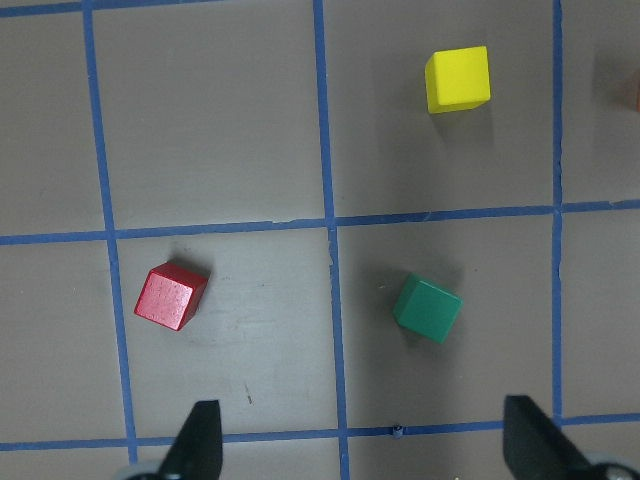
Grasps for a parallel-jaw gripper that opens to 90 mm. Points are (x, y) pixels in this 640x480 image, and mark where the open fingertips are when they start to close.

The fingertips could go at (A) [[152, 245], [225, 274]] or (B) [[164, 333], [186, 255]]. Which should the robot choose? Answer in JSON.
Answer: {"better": "B", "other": "slips"}

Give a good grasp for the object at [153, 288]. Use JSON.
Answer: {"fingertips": [[143, 281], [205, 307]]}

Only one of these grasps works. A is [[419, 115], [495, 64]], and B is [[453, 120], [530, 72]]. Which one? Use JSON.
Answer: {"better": "A", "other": "slips"}

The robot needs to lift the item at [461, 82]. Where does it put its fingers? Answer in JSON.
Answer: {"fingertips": [[410, 92], [496, 77]]}

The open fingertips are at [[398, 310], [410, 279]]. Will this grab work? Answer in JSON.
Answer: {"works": false, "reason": "too_narrow"}

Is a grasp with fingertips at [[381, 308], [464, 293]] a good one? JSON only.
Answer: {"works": true}

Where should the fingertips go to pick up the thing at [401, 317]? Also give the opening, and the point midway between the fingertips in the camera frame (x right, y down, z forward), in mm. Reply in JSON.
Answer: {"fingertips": [[387, 321], [460, 292]], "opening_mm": 81, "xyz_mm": [106, 68, 486]}

